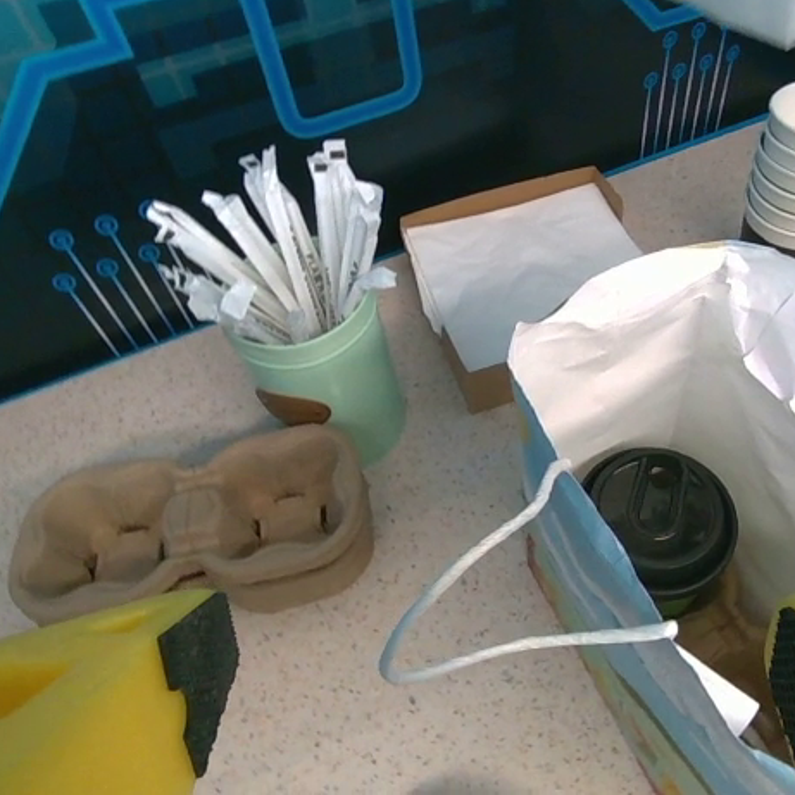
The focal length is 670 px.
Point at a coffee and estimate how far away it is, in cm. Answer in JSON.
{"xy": [659, 516], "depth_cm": 36.1}
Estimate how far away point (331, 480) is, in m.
0.448
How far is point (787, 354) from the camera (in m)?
0.298
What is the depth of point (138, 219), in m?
0.572
